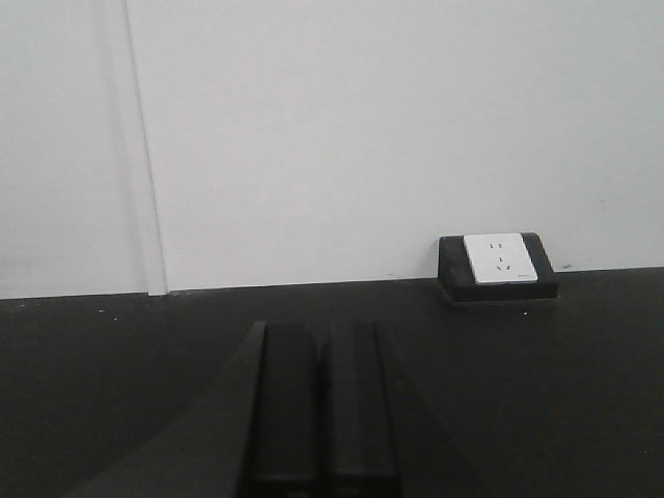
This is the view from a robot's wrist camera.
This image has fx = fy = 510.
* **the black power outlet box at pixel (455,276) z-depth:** 715 mm
